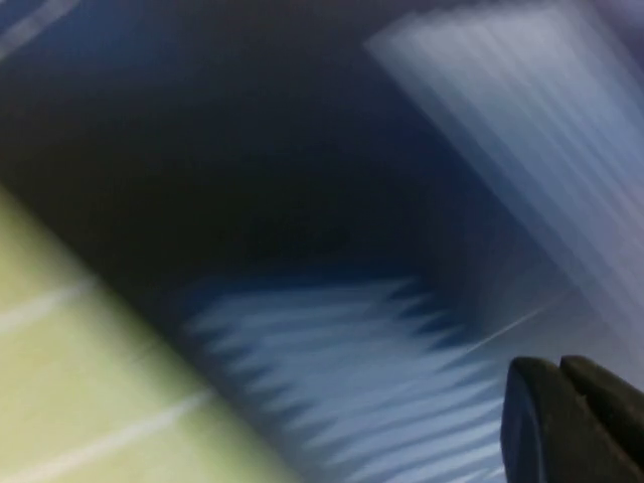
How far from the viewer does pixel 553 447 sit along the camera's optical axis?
8.0 centimetres

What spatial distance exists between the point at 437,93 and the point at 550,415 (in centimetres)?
9.9

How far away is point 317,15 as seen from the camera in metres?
0.155

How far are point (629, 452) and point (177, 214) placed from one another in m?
0.111

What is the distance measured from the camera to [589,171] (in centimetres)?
17.2

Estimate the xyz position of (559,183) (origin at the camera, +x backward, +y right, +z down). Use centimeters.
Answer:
(-17.1, 6.8, -1.9)

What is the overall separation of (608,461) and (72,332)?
0.125 metres

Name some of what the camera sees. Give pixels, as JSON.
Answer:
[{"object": "striped page", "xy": [347, 352]}]

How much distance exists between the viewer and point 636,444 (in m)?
0.086

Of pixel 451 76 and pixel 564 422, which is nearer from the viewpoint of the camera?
pixel 564 422

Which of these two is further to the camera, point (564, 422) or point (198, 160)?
point (198, 160)

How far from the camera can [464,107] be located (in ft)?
0.539

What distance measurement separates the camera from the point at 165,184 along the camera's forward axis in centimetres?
15.3

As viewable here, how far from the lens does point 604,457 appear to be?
0.077m

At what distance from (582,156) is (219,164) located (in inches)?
3.96

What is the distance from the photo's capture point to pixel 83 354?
0.156 meters

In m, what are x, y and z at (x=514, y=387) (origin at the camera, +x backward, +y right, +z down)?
(-0.108, 0.035, 0.024)
